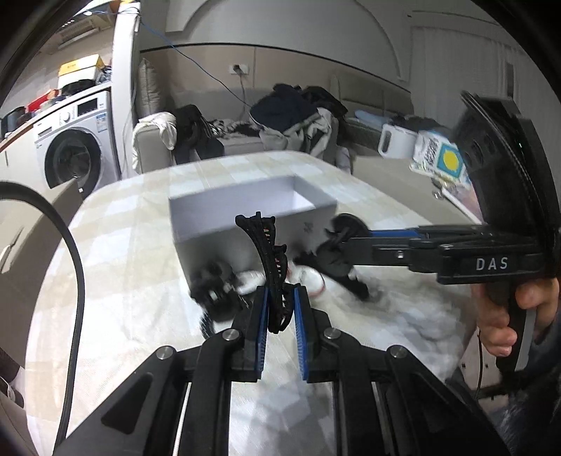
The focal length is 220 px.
<question>If I'm looking through this camera, how far away is the long black toothed clip @ (272, 260)? Use mm. Roughly is fine.</question>
<answer>129 millimetres</answer>
<question>Which is closer to where the photo was taken from, the grey box @ (217, 242) or the point at (304, 74)?</question>
<answer>The grey box @ (217, 242)</answer>
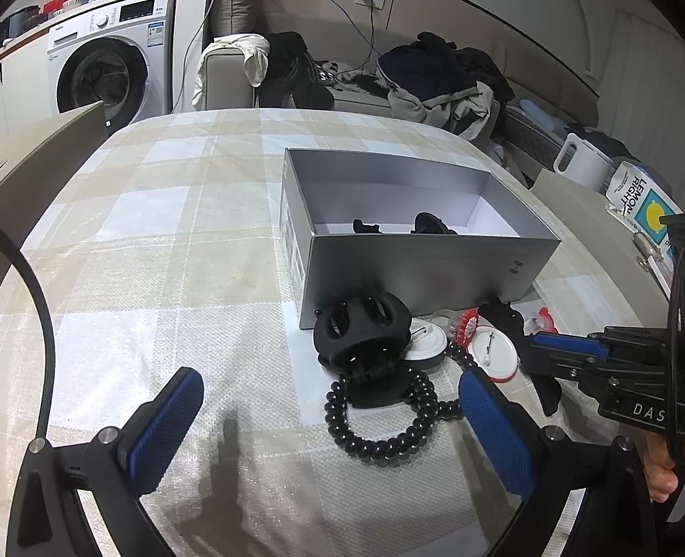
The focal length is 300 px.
<question>If I'm looking through this camera, how far away is the table @ (136, 245)? Use mm. Roughly is fine.</question>
<answer>182 millimetres</answer>
<question>Which is closer to where the photo was taken from, the silver open box @ (428, 270) or the point at (496, 87)?</question>
<answer>The silver open box @ (428, 270)</answer>
